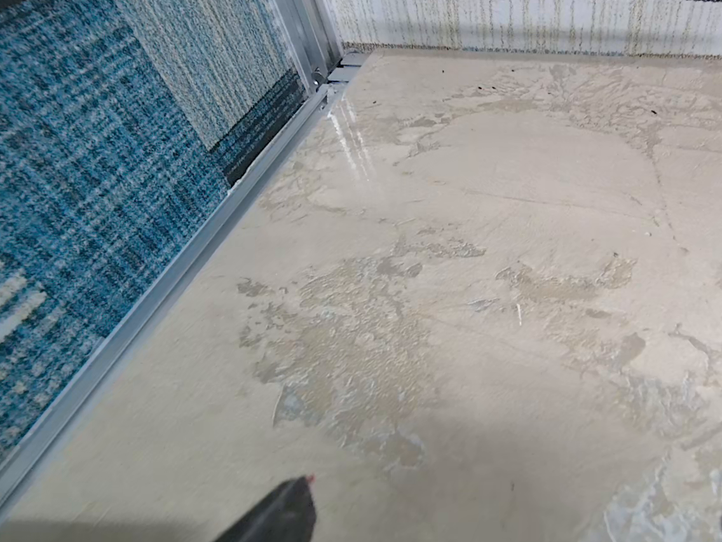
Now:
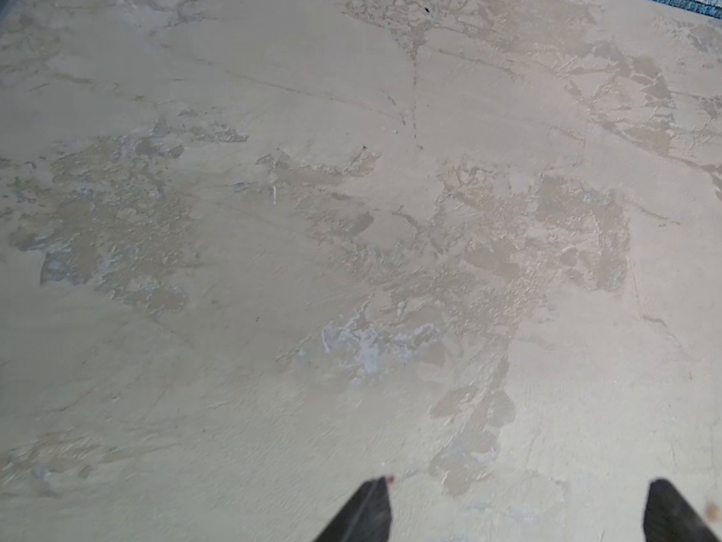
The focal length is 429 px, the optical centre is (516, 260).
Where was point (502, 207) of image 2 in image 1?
out of view
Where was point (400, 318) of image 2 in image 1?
[718, 498]
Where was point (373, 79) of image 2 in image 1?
[611, 182]
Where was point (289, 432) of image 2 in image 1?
out of view
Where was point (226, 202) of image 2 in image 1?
[467, 324]
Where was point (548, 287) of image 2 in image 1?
out of view
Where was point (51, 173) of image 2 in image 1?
[298, 298]
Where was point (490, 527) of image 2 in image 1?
out of view
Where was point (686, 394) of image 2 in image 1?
out of view
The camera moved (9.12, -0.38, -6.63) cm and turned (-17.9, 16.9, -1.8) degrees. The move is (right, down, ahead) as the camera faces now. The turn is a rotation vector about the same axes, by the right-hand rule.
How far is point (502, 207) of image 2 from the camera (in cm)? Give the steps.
Match in image 1: out of view, so can't triangulate
Depth ≈ 30.3 cm
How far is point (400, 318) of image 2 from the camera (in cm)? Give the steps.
Match in image 1: (718, 498)
Lens distortion: small, but non-square pixels can throw off triangulation
Depth ≈ 25.8 cm
